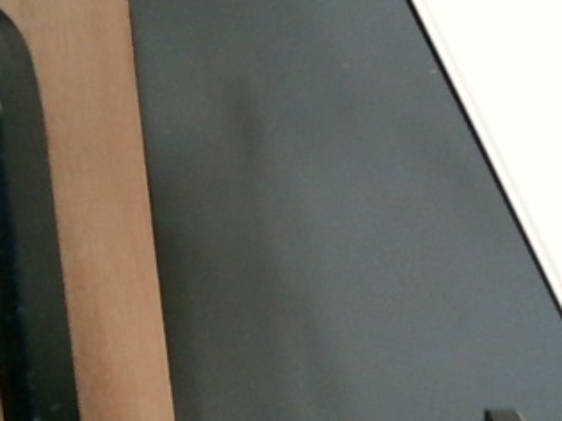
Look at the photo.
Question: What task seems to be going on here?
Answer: No clear task can be made out, as the view shows only a few plain surfaces up close.

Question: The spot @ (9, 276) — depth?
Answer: approx. 0.112 m

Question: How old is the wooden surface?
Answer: The photo can't show how old the wood is.

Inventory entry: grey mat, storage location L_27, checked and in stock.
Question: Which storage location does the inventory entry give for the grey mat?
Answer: L_27

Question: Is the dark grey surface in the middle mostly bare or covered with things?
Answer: It is mostly bare in this view.

